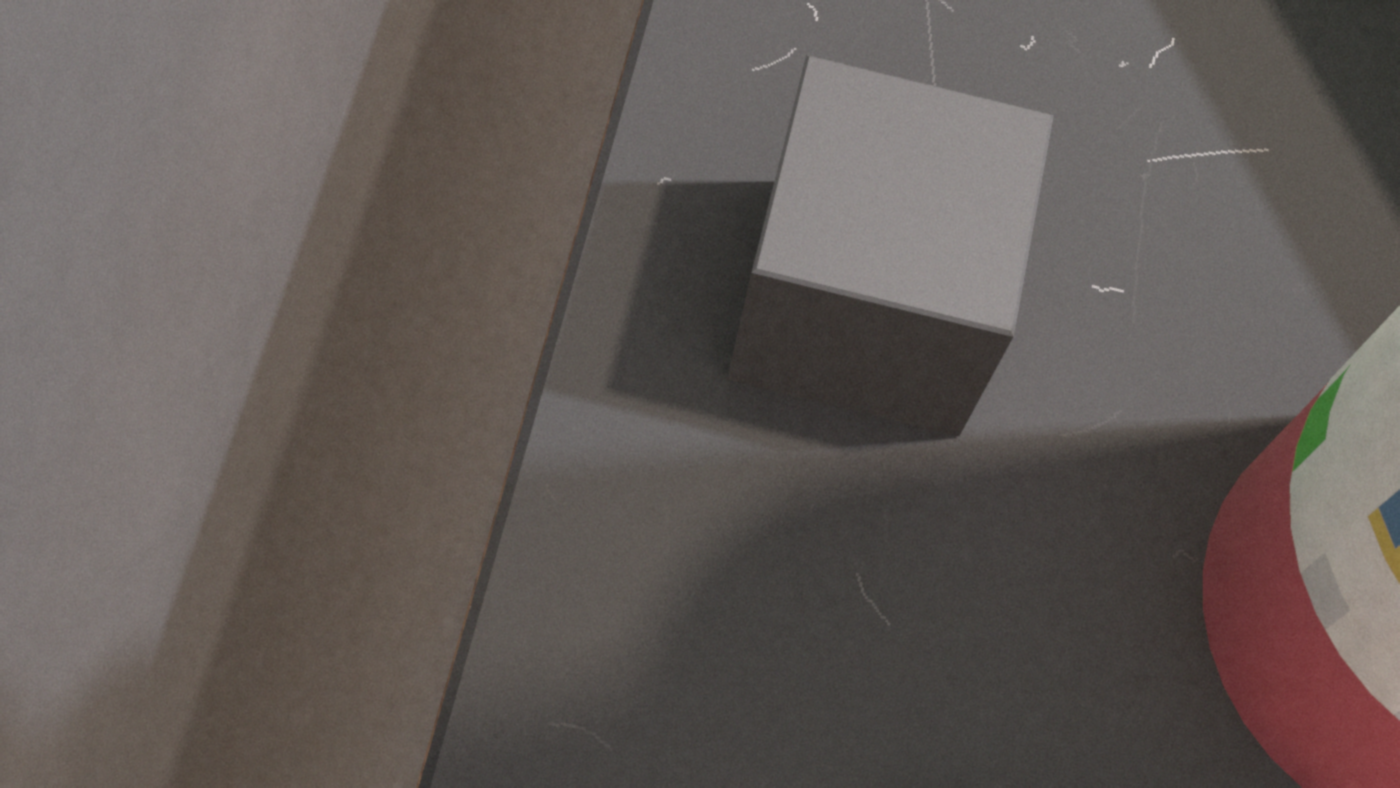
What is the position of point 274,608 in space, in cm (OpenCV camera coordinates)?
(-11.3, 5.7, 50.0)

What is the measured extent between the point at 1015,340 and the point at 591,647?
0.093 meters

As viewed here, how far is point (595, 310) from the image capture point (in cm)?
32.6

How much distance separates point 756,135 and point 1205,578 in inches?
4.37

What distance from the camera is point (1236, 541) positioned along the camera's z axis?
300 millimetres

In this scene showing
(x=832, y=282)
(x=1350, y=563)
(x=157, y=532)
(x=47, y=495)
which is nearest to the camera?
(x=1350, y=563)

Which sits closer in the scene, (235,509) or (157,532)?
(157,532)

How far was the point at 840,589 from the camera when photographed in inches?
12.17

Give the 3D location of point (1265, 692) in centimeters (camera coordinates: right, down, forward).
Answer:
(8.8, 4.7, 29.5)

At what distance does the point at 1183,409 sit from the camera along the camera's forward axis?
12.89 inches

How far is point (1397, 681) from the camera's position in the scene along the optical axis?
0.852ft

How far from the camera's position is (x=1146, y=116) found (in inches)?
13.83

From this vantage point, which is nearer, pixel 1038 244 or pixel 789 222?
pixel 789 222

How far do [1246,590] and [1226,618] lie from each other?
0.40 inches

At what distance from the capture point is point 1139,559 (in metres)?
0.316

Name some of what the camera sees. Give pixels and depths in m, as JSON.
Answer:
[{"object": "block", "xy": [892, 247], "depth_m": 0.289}]

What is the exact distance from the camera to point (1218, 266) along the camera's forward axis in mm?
340

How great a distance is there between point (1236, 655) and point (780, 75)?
132 mm
